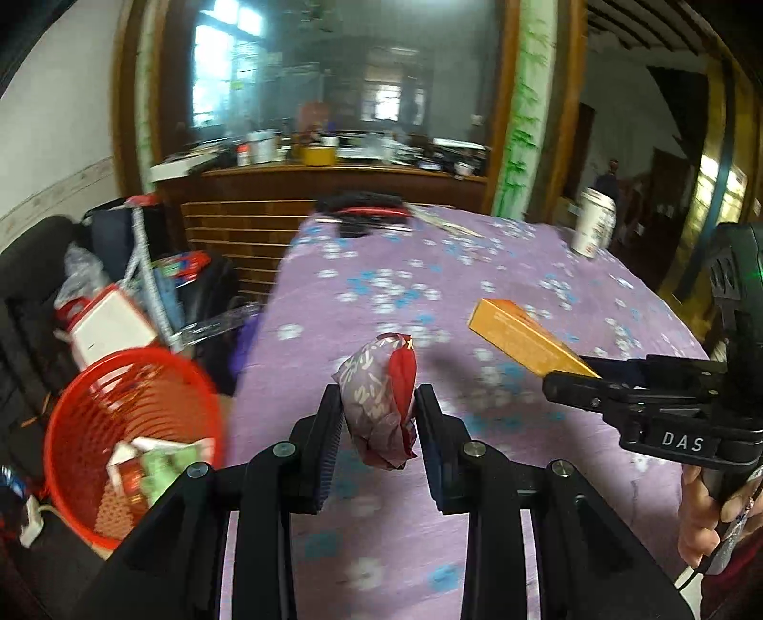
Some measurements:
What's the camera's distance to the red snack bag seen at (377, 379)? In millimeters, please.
101 mm.
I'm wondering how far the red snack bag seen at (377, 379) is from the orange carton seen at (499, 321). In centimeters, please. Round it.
11 cm.
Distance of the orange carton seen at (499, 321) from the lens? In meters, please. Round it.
0.18 m.
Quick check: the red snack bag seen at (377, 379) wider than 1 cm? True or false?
True.
